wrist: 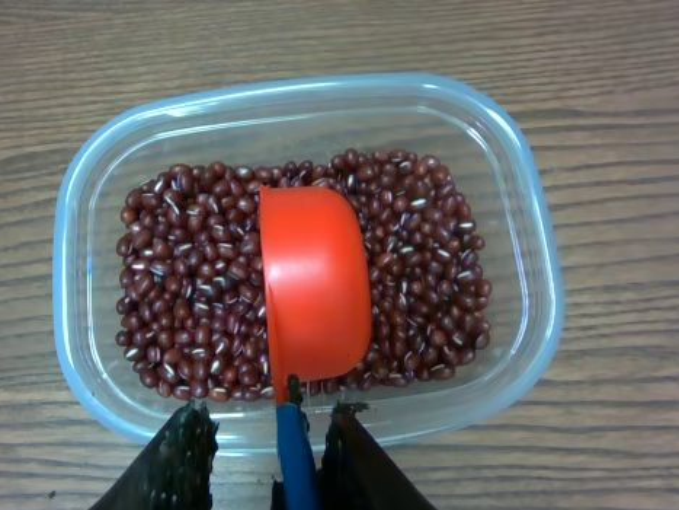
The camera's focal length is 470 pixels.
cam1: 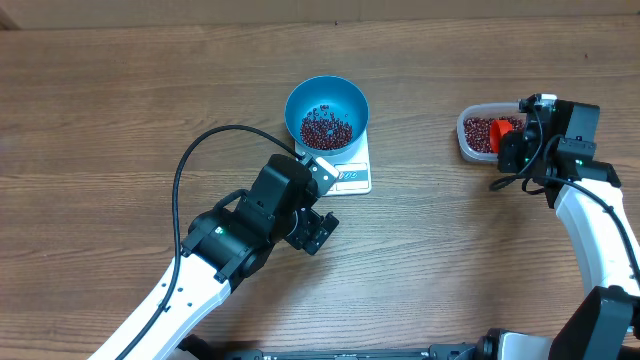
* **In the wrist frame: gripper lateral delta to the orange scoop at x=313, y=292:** right 10 mm
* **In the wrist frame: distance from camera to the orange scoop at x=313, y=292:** 127 mm
